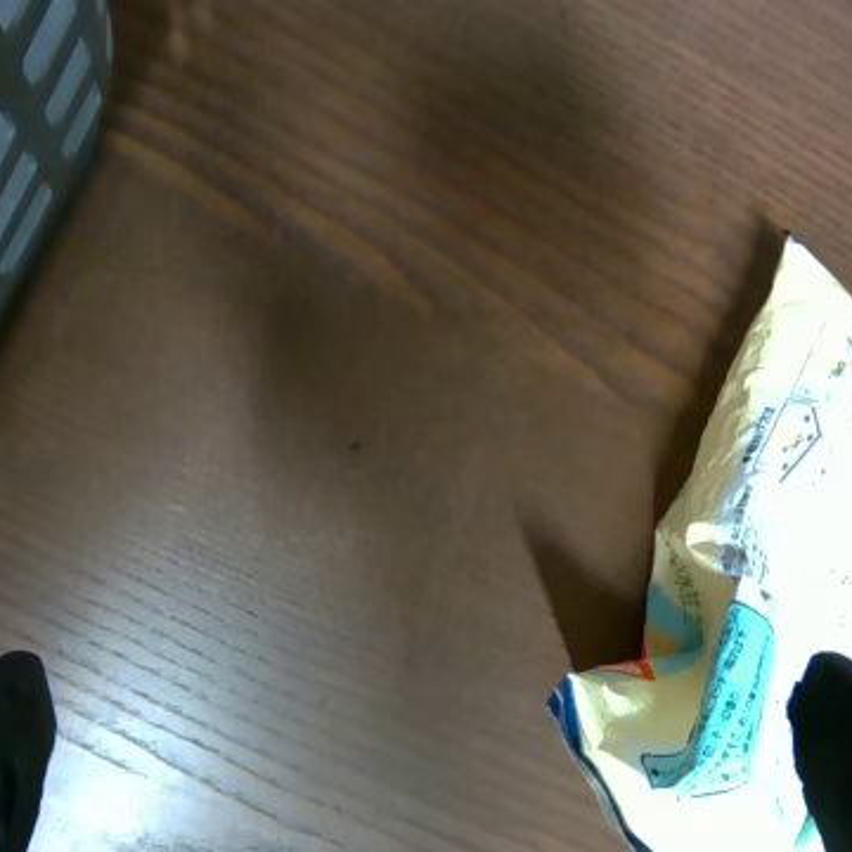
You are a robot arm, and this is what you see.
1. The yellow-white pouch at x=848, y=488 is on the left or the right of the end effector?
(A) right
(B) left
(A)
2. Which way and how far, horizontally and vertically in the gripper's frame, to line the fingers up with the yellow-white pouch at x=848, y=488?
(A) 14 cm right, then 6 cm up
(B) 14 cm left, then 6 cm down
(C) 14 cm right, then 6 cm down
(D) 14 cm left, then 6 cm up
(C)
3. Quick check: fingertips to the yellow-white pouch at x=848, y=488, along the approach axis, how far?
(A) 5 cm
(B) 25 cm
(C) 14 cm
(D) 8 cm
(C)
